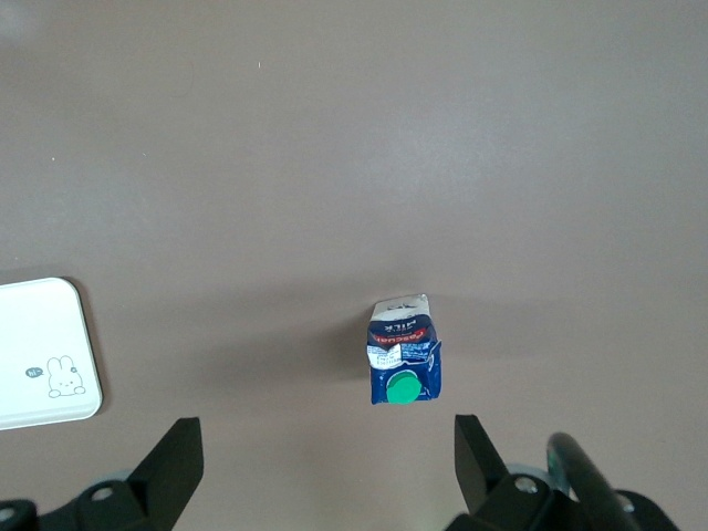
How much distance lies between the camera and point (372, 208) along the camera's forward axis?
1.921 feet

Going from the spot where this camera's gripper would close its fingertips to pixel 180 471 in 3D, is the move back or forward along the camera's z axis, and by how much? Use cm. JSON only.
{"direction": "back", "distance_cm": 3.0}

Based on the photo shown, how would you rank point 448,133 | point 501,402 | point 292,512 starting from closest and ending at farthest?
point 448,133, point 501,402, point 292,512

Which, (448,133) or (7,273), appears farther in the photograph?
(7,273)

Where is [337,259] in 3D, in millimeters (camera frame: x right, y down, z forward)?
(-26, -11, 599)

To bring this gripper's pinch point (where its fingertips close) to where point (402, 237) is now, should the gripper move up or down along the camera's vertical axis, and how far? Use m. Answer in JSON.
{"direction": "up", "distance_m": 0.101}

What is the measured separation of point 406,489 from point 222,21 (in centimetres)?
71.3

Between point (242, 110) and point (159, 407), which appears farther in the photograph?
point (159, 407)

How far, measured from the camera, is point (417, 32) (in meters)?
0.548

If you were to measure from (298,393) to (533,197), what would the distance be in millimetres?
432

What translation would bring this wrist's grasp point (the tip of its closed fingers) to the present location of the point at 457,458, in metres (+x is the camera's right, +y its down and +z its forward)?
(0.052, 0.018, 0.008)

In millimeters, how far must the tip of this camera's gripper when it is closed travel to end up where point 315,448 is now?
528

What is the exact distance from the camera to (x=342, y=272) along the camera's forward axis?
60.2 cm

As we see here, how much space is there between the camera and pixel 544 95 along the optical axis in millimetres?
550

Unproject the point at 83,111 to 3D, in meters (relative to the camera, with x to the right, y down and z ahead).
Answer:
(-0.380, -0.218, 0.591)

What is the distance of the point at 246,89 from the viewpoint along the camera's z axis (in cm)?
57.2

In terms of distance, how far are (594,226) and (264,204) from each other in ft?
1.470

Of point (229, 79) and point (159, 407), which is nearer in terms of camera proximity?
point (229, 79)

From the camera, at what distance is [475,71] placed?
551 mm

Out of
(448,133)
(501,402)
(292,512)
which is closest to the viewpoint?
(448,133)

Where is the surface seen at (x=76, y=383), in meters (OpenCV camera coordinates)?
(-0.426, 0.177, 0.645)

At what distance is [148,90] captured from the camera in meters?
0.581

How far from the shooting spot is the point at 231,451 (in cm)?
65.4

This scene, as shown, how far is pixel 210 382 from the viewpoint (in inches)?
25.14

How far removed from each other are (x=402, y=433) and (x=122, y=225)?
1.664 feet

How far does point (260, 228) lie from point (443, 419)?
38.2 centimetres

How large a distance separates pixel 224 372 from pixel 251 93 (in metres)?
0.399
